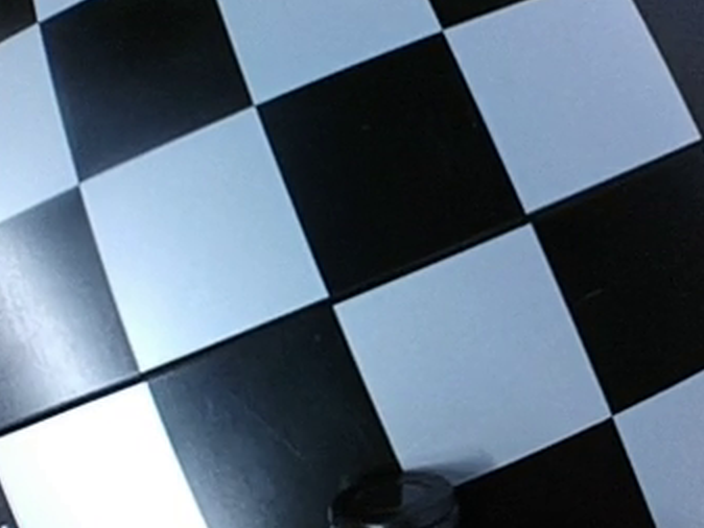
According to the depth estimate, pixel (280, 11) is 10.8 cm from the camera.
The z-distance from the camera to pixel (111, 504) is 10.4 cm.
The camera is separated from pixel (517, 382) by 10.1 cm.
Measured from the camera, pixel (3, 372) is 10.8 cm away.
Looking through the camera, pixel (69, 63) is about 11.1 cm away.
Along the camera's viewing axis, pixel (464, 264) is 10.3 cm out.
